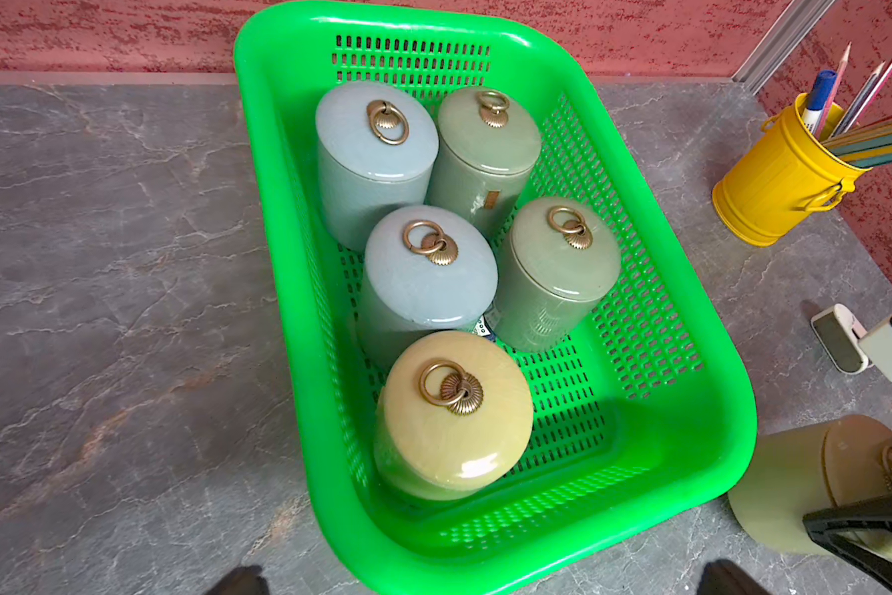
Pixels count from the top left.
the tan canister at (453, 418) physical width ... 8.0 centimetres.
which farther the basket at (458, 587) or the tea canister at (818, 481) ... The tea canister.
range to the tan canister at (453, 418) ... 21.8 centimetres.
